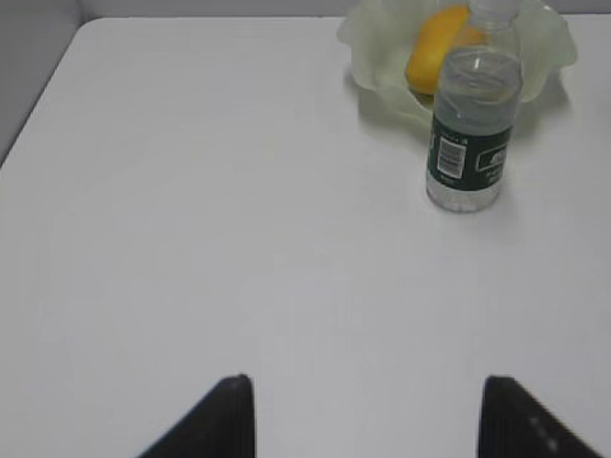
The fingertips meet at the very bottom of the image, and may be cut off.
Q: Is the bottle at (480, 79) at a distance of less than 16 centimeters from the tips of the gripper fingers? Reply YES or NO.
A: NO
